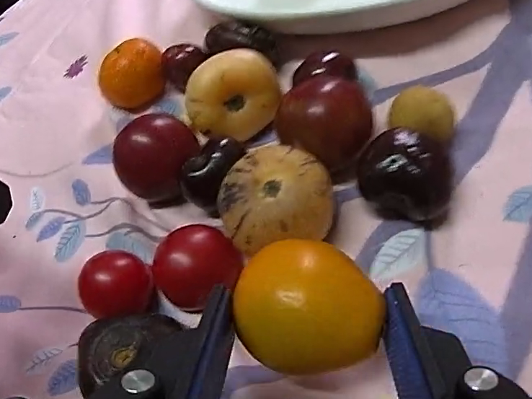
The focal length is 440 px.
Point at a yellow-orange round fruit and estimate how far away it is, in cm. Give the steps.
Pixel: (309, 305)
Edges: (232, 307), (385, 307)
Size in pixels = 385 − 232 = 153 px
Actual size ≈ 3.9 cm
Distance from the camera = focal length × actual size ÷ size in pixels = 440 × 3.9 ÷ 153 = 11.2 cm
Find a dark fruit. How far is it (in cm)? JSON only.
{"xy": [122, 345], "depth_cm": 13.7}
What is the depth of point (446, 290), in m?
0.146
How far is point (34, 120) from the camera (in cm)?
29.3
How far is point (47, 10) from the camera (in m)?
0.438
